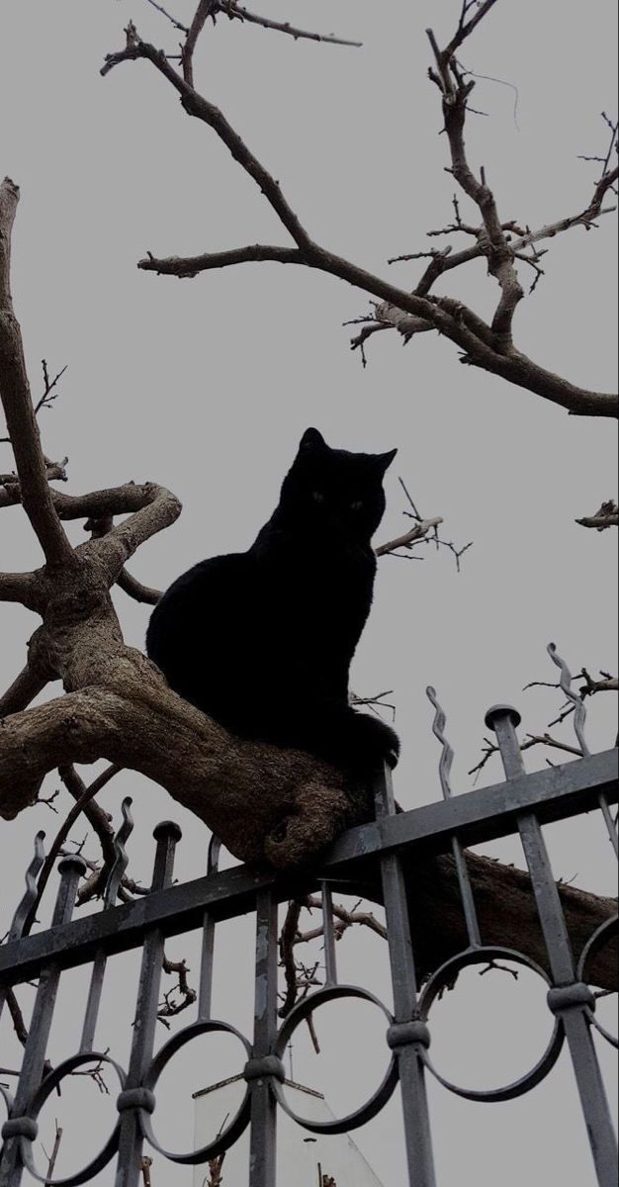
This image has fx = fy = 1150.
What's the minimum gripper opening that fits around the circular iron ring at (x=377, y=1094)?
A: 2.1 inches
B: 4.5 inches
C: 0.4 inches
D: 0.9 inches
Answer: B
What is the real-world size of the vertical metal bar at (x=454, y=839) at its longest?
A: 36.6 inches
B: 14.1 inches
C: 22.7 inches
D: 8.7 inches
Answer: D
Depth reading at the bare tree branch at (x=426, y=309)?
A: 15.4 inches
B: 48.2 inches
C: 8.7 inches
D: 27.2 inches
Answer: B
From where the camera stands, is the thick tree branch at (x=498, y=914) or the circular iron ring at (x=377, y=1094) closer?
A: the circular iron ring
B: the thick tree branch
Answer: A
